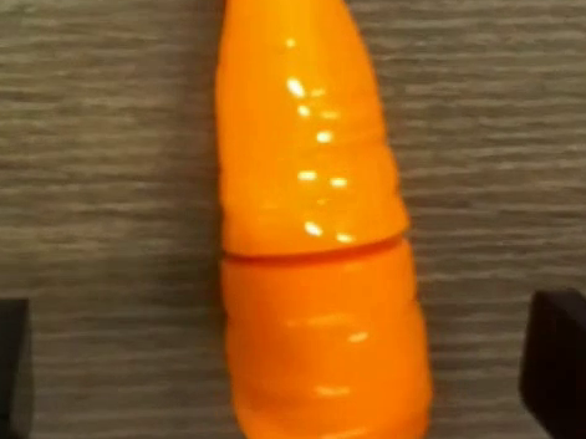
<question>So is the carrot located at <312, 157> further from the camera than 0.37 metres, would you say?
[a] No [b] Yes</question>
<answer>a</answer>
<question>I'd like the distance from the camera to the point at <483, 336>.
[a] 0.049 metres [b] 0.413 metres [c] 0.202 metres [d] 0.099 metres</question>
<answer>c</answer>
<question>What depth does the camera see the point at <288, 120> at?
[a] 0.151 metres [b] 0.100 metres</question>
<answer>a</answer>
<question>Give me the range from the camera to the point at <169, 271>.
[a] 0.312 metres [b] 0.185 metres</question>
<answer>b</answer>
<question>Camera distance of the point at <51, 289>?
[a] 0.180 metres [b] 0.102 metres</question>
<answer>a</answer>
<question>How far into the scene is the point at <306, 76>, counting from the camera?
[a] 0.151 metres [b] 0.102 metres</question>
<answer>a</answer>
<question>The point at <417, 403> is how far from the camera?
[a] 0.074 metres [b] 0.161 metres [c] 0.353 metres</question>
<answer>b</answer>
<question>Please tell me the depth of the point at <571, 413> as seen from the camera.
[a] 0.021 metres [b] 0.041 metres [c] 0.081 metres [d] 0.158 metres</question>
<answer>d</answer>
